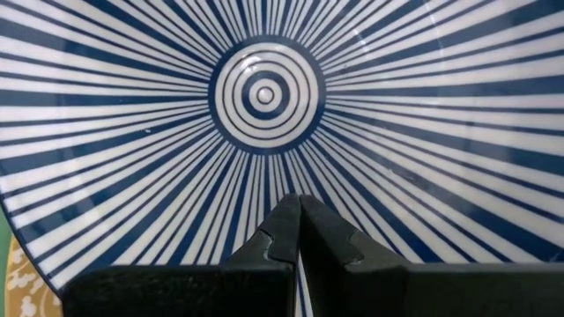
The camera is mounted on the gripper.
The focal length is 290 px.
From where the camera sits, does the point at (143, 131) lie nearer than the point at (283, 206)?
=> nope
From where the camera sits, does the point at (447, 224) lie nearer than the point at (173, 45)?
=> yep
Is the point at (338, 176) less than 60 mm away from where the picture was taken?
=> nope
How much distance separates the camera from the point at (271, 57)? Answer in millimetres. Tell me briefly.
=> It's roughly 137 mm from the lens.
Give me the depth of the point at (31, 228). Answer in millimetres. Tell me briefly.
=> It's about 120 mm away.
